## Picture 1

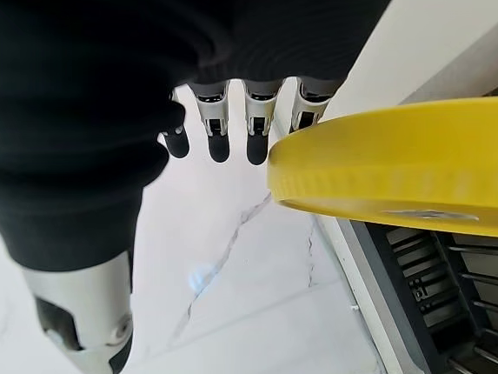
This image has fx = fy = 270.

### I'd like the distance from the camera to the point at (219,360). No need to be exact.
47 cm

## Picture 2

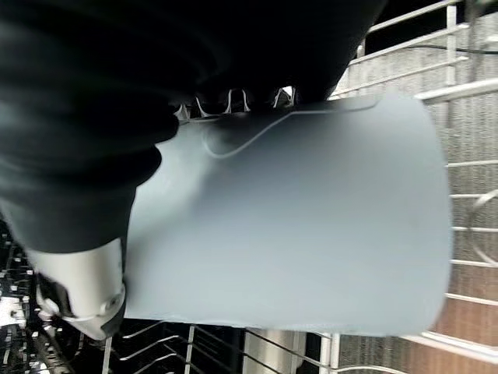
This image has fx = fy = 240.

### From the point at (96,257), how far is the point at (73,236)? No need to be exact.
1 cm

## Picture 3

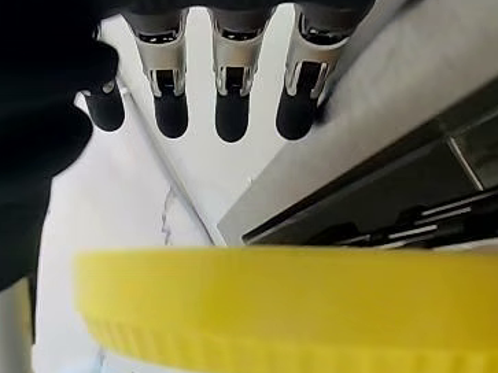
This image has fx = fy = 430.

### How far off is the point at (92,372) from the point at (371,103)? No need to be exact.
44 cm

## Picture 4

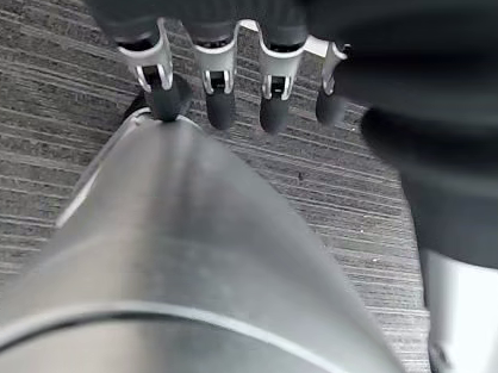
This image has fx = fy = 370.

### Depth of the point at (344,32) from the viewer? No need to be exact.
6 cm

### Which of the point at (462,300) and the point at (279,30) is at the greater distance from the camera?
the point at (279,30)

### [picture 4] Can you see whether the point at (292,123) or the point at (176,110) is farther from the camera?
the point at (292,123)

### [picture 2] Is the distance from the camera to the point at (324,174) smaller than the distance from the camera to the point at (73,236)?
no

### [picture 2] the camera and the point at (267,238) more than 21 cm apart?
no

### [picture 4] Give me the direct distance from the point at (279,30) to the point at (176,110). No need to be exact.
8 cm

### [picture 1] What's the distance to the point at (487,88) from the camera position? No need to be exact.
14 cm

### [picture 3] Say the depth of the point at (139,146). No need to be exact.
50 cm

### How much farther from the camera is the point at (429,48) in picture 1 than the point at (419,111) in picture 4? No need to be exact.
11 cm

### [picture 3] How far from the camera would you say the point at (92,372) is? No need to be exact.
45 cm

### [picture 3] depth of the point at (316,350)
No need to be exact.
8 cm

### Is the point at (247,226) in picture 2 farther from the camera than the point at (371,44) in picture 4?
yes

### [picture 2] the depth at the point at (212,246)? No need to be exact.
9 cm

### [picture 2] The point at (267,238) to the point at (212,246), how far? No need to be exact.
2 cm

